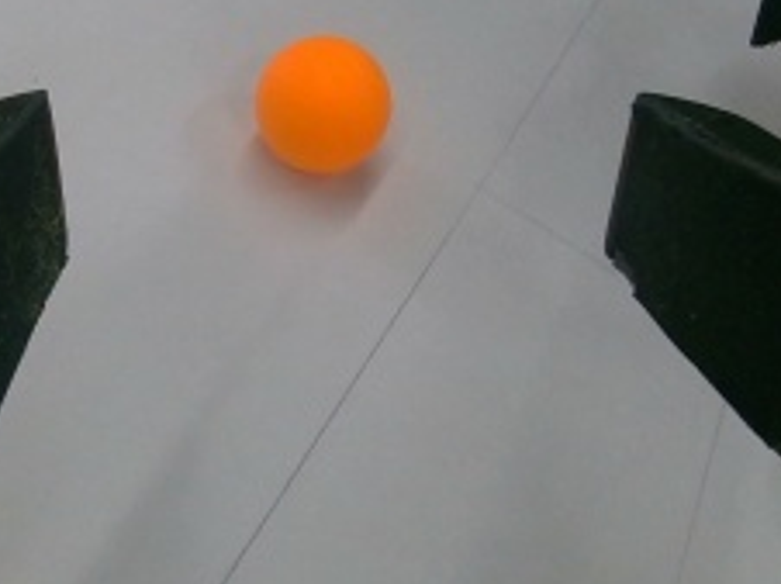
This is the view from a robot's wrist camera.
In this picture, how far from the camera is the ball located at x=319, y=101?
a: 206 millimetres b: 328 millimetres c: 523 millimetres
a: 206 millimetres
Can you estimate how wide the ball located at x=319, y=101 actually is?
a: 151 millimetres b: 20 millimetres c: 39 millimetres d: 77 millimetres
c: 39 millimetres
